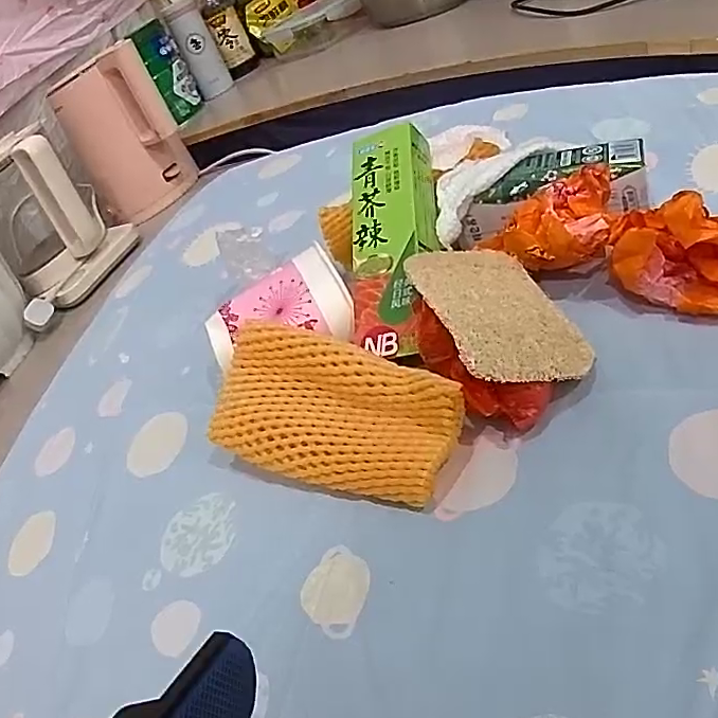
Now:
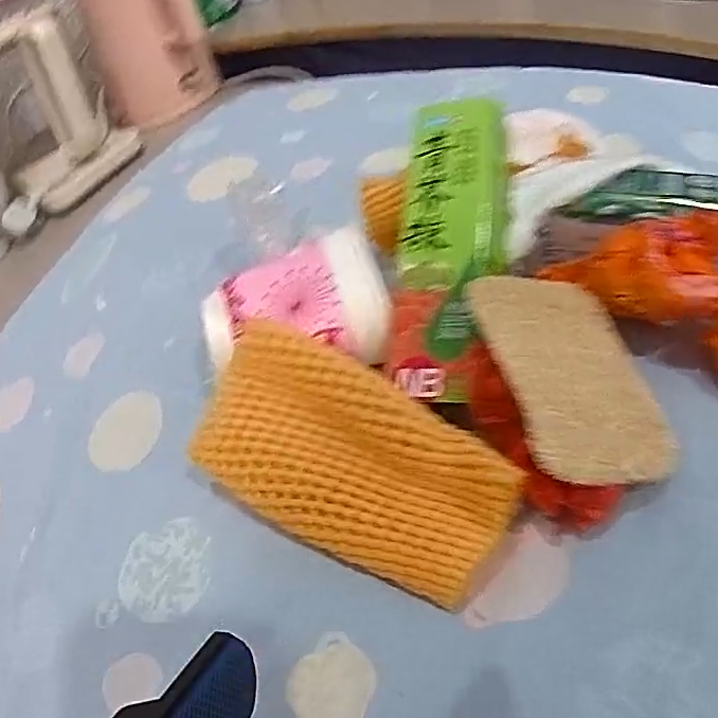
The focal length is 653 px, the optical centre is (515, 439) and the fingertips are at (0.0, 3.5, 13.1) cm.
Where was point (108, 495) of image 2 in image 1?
[146, 492]
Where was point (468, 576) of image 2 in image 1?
[433, 479]
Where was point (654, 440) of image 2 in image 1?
[572, 348]
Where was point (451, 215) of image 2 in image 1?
[388, 216]
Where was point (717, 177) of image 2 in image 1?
[606, 144]
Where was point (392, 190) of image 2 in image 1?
[345, 213]
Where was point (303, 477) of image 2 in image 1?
[297, 430]
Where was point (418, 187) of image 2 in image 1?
[360, 202]
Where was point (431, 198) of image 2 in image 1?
[370, 207]
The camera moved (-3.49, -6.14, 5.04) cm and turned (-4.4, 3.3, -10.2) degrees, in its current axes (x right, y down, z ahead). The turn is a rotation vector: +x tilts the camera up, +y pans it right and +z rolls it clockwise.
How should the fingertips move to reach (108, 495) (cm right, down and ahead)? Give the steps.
Same point in image 1: (146, 492)
Lens distortion: too large to triangulate
Estimated depth ≈ 27.3 cm
Right of the camera ≈ -19.9 cm
Down from the camera ≈ 2.7 cm
Offset = (right, down, depth) - fingertips = (-19.9, 2.7, 27.3) - (0.0, 3.5, 13.1) = (-19.9, -0.8, 14.2) cm
Between the fingers? no
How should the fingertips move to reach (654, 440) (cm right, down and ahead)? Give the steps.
Same point in image 1: (572, 348)
Lens distortion: small
With the camera's turn undone = (572, 348) rotated by (4.4, -3.3, 10.2) degrees = (555, 305)
Shift in y = 305 - 440 = -135 px
Pixels from centre = 305 - 439 = -134 px
Depth = (focal length · move down - pixels from centre · move ahead) / shift = (653 · (-6.14) - (-134) · 5.04) / (-135) = (-4009.42 - (-675.36)) / (-135) = -3334.06 / (-135) = 24.7 cm
Right of the camera = (x - centre x) · depth / focal length = (654 - 515) · 24.7 / 653 = 5.3 cm
Down from the camera = (y - centre y) · depth / focal length = (440 - 439) · 24.7 / 653 = 0.0 cm
Offset = (right, down, depth) - fingertips = (5.3, 0.0, 24.7) - (0.0, 3.5, 13.1) = (5.3, -3.5, 11.6) cm
Between the fingers? no
